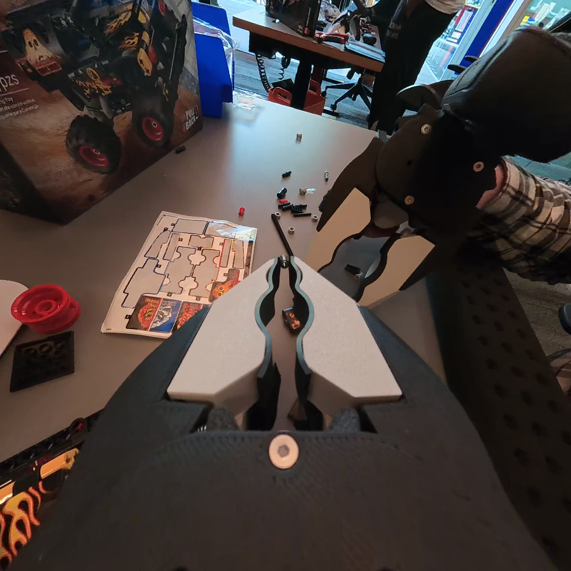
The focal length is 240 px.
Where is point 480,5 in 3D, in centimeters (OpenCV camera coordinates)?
(251.4, -361.1, 308.9)

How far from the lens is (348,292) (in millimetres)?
247

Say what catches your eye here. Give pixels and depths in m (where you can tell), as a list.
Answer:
- sticker sheet (185, 271): 0.226 m
- red wheel hub (46, 307): 0.175 m
- grey table (216, 172): 0.324 m
- small grey bush (283, 260)
- red pin (241, 211): 0.282 m
- black plate (43, 360): 0.163 m

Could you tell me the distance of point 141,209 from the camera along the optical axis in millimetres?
261

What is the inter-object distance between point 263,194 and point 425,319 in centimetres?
24.1

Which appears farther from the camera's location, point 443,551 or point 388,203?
point 388,203

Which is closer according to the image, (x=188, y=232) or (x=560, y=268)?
(x=188, y=232)

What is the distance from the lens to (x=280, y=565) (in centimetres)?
3.6

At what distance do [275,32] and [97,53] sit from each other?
1398mm

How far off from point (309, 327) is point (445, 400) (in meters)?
0.043

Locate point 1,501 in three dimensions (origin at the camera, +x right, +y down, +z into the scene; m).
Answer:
(-0.108, 0.082, 0.091)

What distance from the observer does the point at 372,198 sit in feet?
0.579

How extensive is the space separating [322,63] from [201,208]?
4.820ft

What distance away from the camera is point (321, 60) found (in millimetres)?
1232

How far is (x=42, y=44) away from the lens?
0.170 m

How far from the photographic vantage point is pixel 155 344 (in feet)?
0.606

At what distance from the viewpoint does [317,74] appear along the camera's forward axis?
2.001 metres

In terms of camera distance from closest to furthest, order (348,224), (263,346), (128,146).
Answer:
(263,346), (348,224), (128,146)
